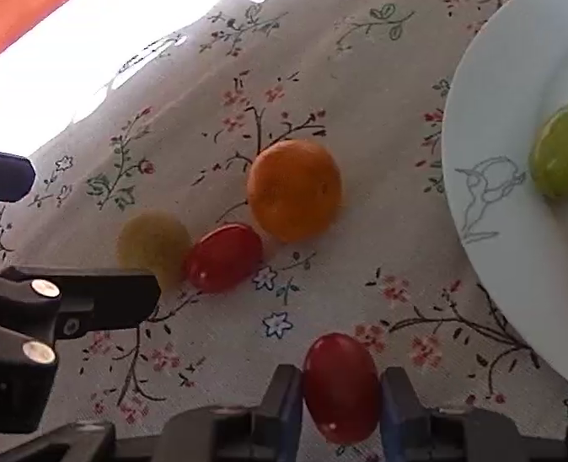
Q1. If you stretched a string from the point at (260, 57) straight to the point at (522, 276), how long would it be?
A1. The distance is about 158 millimeters.

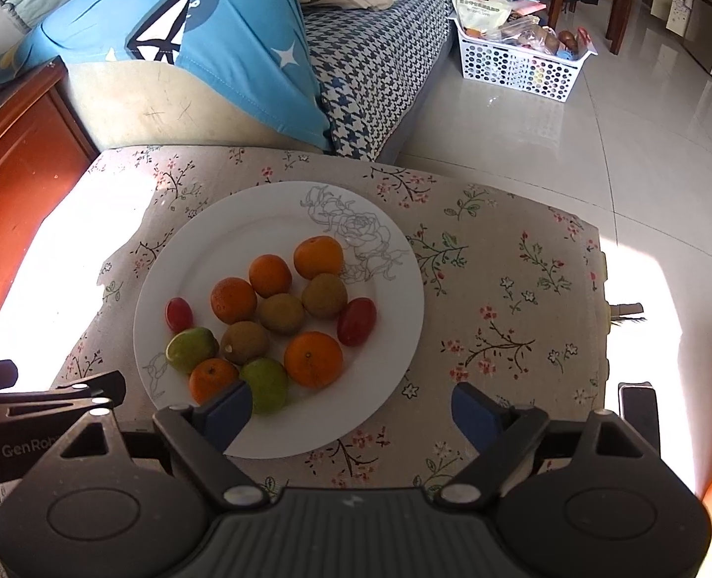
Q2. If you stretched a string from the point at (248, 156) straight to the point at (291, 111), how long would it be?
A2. The distance is about 59 millimeters.

